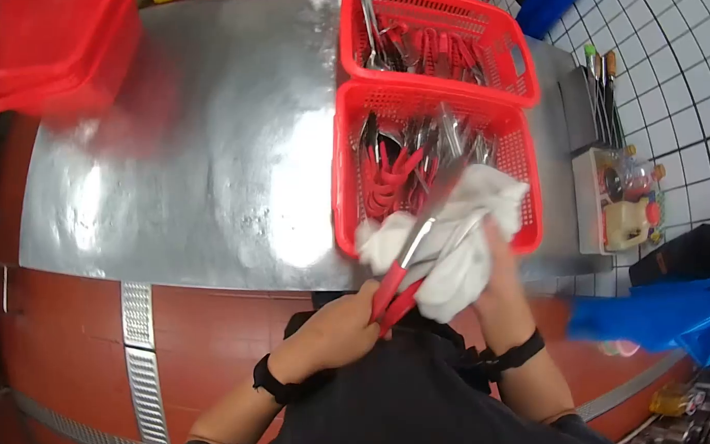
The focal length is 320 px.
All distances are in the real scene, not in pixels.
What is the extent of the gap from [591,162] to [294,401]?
3.006ft

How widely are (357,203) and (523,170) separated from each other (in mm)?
395

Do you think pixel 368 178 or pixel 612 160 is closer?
pixel 368 178

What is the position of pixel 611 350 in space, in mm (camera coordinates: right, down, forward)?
(1472, 739, 1259)

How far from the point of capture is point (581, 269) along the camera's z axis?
2.472 feet

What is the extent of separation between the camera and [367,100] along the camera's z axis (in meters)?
0.61

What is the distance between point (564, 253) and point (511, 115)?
392 mm

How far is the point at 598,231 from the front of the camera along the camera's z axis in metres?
0.67

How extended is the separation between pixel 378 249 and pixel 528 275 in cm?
54.3

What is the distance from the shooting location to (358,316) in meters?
0.34

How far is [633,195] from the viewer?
61.4cm

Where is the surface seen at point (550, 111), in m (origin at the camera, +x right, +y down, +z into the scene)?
(0.621, -0.354, 0.825)

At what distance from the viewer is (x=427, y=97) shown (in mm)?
613

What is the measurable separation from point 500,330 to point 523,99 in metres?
0.56

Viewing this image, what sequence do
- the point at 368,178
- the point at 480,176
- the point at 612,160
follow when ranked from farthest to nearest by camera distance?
1. the point at 612,160
2. the point at 368,178
3. the point at 480,176

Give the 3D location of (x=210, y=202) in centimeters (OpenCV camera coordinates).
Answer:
(-31.1, -4.2, 63.2)

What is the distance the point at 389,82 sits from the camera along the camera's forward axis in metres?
0.57

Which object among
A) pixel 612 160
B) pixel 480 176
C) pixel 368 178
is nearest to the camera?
pixel 480 176

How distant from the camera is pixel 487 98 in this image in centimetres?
61.6

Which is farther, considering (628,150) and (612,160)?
(612,160)

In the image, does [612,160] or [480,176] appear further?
[612,160]

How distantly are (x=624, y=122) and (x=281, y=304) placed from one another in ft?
5.04

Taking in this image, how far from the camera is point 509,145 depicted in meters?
0.66
